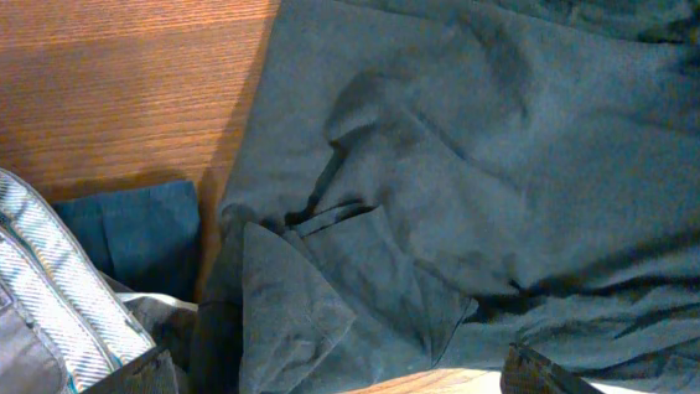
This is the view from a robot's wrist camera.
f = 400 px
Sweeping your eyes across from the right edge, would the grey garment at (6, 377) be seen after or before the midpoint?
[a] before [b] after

[b] after

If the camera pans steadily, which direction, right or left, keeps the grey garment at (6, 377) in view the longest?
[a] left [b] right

[a] left

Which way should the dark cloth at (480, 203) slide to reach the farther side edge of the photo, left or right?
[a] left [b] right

[a] left

